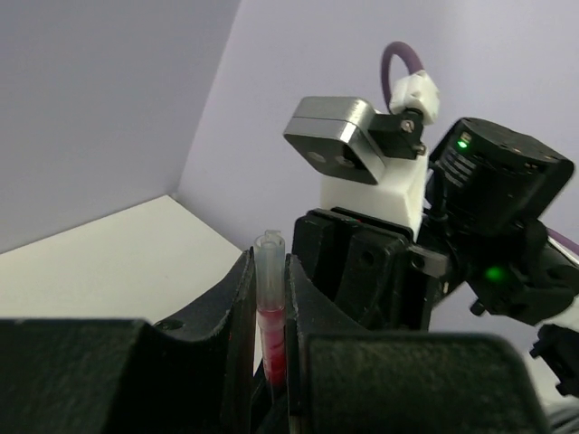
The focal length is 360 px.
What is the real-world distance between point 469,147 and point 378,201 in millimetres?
67

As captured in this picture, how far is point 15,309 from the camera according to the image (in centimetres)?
54.1

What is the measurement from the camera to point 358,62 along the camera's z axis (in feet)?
2.222

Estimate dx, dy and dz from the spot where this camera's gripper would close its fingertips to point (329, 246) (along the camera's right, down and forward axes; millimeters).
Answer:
(27, -4, 30)

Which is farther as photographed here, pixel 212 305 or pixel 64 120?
pixel 64 120

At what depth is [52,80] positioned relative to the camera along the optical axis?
19.96 inches

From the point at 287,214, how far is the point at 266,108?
0.249 m

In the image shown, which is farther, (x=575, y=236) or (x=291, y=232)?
(x=291, y=232)

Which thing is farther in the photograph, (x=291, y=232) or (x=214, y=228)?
(x=214, y=228)

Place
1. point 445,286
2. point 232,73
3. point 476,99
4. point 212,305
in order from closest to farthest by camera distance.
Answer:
point 212,305
point 445,286
point 476,99
point 232,73

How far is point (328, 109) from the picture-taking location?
162 mm

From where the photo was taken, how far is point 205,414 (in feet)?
0.203

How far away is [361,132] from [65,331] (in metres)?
0.139

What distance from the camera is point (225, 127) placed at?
846 millimetres

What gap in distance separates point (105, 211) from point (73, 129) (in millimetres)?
231

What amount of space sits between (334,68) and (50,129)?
1.683 ft

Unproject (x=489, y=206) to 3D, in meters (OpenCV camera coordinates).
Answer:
(0.115, -0.007, 0.200)

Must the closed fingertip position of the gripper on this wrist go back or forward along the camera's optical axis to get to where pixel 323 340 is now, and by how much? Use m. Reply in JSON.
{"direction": "back", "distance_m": 0.112}

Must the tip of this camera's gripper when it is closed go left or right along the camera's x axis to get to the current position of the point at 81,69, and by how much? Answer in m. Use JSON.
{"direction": "left", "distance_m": 0.309}

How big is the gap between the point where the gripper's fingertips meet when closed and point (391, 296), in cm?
5.7

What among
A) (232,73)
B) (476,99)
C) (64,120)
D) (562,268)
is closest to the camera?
(562,268)

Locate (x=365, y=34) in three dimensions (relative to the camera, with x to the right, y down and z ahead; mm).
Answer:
(145, -345, 656)

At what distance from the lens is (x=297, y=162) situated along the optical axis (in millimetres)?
797

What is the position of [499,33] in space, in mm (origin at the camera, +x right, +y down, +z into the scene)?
(346, -303, 572)

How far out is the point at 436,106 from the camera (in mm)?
161

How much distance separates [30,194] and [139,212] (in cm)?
26.6

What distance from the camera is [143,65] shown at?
0.628m
